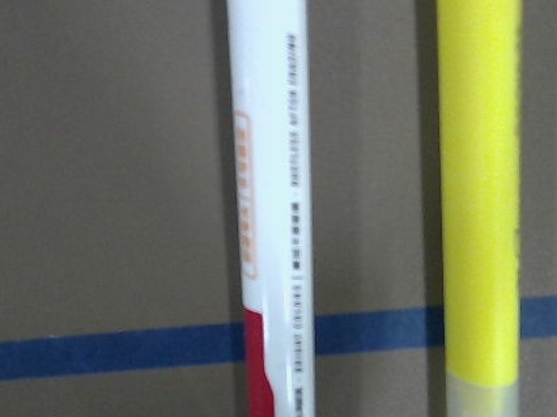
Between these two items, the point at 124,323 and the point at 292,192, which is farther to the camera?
the point at 124,323

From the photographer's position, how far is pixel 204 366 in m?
0.142

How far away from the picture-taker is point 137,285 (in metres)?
0.138

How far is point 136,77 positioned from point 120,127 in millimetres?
11

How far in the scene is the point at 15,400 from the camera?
0.142 meters

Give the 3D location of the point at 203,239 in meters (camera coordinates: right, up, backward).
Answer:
(-0.017, -0.007, -0.136)

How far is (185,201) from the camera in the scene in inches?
5.28

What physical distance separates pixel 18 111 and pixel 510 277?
4.30 inches

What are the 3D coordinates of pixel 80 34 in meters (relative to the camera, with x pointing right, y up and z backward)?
(-0.042, 0.037, -0.126)

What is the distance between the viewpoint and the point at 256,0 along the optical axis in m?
0.110

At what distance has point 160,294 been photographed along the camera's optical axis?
138 millimetres

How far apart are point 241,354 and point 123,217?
42 mm

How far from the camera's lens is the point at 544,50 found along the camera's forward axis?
0.130 metres

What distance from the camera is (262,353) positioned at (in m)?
0.125

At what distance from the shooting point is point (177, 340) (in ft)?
0.461

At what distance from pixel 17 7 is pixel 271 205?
0.068 metres

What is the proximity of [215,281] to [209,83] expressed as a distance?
0.044 metres

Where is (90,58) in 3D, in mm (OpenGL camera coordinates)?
(-40, 32, -127)

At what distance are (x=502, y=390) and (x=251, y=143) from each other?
75 millimetres
